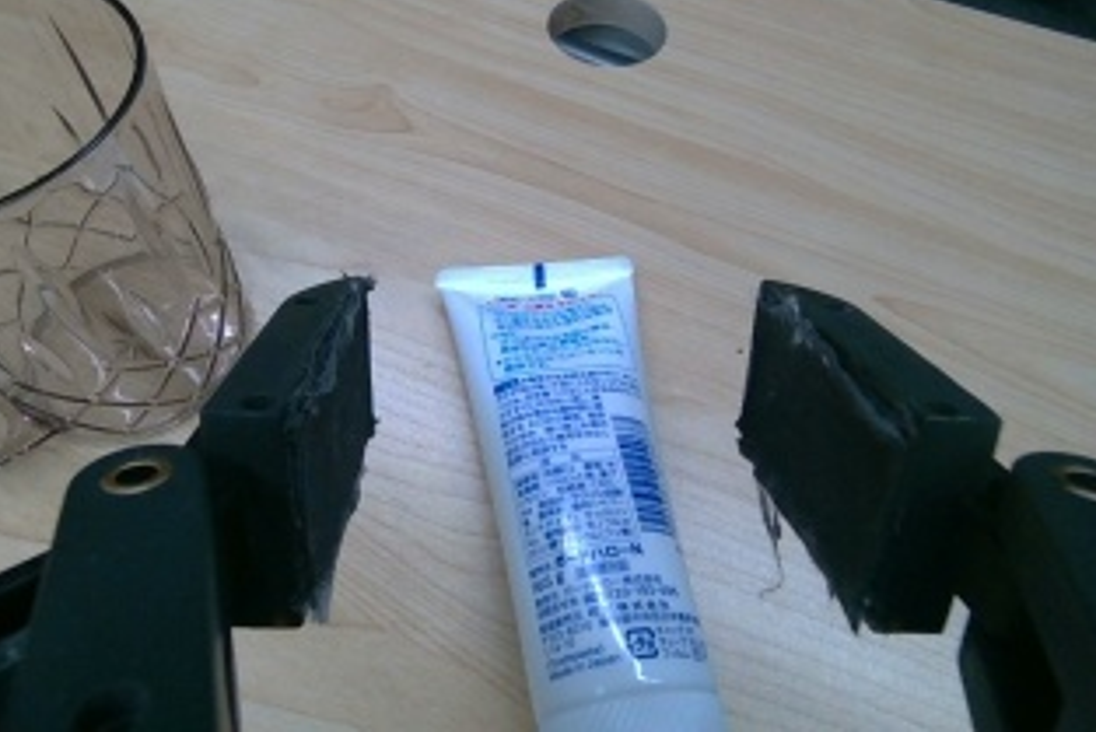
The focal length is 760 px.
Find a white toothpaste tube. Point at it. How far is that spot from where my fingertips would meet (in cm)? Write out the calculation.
Where the fingertips would meet: at (556, 355), depth ≈ 11.2 cm
White toothpaste tube: at (544, 313), depth ≈ 22.7 cm
Ahead = object depth - fingertip depth = 22.7 - 11.2 = 11.5 cm
Right of the fingertips ≈ 0.6 cm
Down from the fingertips ≈ -0.6 cm
Total distance = sqrt(ahead^2 + right^2 + down^2) = sqrt(11.5^2 + 0.6^2 + (-0.6)^2) = 11.5 cm
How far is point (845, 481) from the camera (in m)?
0.079
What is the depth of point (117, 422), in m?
0.206
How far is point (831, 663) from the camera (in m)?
0.187
